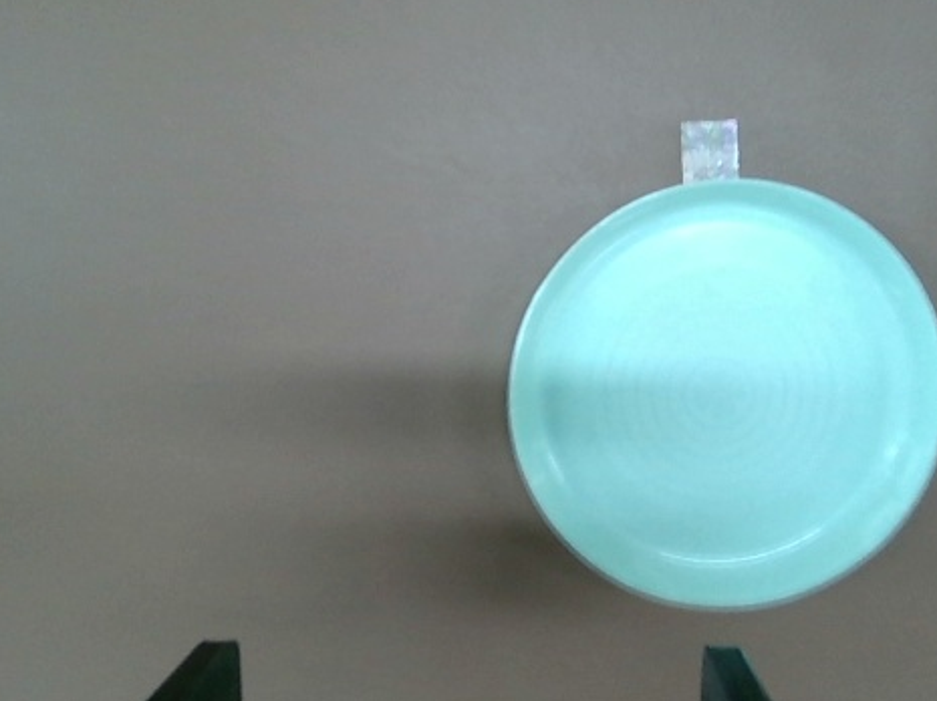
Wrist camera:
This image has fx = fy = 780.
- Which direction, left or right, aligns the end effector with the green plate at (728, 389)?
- Hmm, right.
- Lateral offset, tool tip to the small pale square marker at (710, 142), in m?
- For the small pale square marker at (710, 142): 0.091 metres right.
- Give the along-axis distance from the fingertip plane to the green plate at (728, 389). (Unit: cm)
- 18.6 centimetres forward.
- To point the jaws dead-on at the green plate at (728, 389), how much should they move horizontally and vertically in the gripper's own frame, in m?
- The sideways and vertical offset from the gripper's axis to the green plate at (728, 389) is 0.101 metres right and 0.036 metres up.
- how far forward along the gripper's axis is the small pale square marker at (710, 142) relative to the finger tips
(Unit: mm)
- Roughly 184 millimetres.
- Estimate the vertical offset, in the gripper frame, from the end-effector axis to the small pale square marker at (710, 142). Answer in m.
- For the arm to point straight at the small pale square marker at (710, 142), its up/down shift in gripper coordinates is 0.144 metres up.
